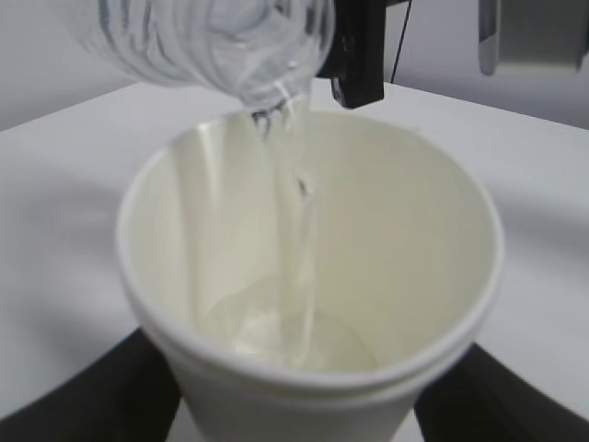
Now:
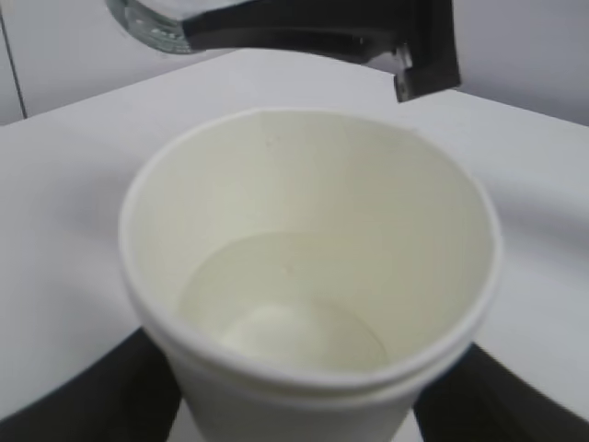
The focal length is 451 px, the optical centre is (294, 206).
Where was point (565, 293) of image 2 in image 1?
[532, 284]
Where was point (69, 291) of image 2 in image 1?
[34, 310]
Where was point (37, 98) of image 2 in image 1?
out of view
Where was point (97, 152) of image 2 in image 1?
[62, 166]
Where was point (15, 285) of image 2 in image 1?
out of view
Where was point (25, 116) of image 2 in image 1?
out of view
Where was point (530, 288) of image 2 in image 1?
[498, 282]
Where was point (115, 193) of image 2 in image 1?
[81, 208]
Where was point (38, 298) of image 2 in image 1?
[1, 319]
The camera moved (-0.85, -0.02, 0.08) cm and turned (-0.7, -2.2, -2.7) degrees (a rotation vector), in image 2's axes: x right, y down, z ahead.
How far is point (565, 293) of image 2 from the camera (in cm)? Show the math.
Same point in image 1: (532, 284)
Lens distortion: small
With the camera's turn undone = (532, 284) rotated by (0.7, 2.2, 2.7) degrees = (550, 292)
Parallax in x = 550 - 565 = -15 px
Pixels from centre = 550 - 294 = 256 px
Depth = (focal length * move right - pixels from centre * move ahead) / parallax = (451 * (-0.85) - 256 * 0.08) / (-15) = (-383.35 - 20.48) / (-15) = -403.83 / (-15) = 26.9 cm
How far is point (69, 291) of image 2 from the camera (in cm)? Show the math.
Same point in image 1: (34, 310)
Lens distortion: small
With the camera's turn undone = (34, 310) rotated by (0.7, 2.2, 2.7) degrees = (53, 290)
Parallax in x = 53 - 69 = -16 px
Pixels from centre = 53 - 294 = -241 px
Depth = (focal length * move right - pixels from centre * move ahead) / parallax = (451 * (-0.85) - (-241) * 0.08) / (-16) = (-383.35 - (-19.28)) / (-16) = -364.07 / (-16) = 22.8 cm
